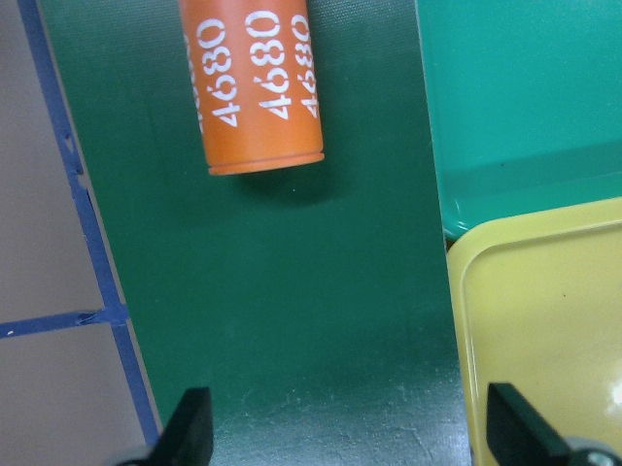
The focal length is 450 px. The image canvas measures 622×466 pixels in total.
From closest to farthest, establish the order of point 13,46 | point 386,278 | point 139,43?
point 139,43 < point 386,278 < point 13,46

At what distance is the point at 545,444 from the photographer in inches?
4.31

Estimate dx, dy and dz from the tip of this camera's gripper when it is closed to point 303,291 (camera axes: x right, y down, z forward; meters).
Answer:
(-0.016, -0.030, 0.050)

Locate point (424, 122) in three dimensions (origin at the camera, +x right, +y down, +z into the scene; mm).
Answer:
(48, -47, 194)

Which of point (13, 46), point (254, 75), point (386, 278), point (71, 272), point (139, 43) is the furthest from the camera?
point (71, 272)

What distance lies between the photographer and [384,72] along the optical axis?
18.9 cm

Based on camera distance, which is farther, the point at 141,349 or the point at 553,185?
the point at 553,185

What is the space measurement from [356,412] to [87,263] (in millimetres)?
182

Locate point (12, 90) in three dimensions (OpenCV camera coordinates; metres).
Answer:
(-0.169, -0.080, 0.253)

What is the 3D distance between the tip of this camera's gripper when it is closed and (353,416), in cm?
7.3

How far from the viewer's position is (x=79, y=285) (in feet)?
0.916

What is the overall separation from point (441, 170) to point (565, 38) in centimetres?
9.9

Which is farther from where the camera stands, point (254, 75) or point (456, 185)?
point (456, 185)

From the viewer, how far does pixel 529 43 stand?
25.3cm

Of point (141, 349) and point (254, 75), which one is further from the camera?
point (141, 349)

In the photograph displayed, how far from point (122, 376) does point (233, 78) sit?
0.742ft

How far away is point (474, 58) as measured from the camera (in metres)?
0.254

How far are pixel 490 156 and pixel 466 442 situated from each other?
0.519 ft

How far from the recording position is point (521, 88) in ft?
0.847

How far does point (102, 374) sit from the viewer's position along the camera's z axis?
0.293 m

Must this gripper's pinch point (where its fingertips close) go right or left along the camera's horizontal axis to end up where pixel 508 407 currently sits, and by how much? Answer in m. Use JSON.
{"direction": "right", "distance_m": 0.044}

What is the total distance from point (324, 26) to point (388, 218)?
8.6 cm

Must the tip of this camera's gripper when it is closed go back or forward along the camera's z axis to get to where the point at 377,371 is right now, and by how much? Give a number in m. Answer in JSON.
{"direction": "forward", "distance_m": 0.060}

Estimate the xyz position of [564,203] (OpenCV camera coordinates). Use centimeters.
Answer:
(13.9, -1.6, 25.0)

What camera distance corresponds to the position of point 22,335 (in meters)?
0.286

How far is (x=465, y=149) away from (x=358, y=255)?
10.8cm

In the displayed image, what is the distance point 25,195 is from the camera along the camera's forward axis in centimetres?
26.6
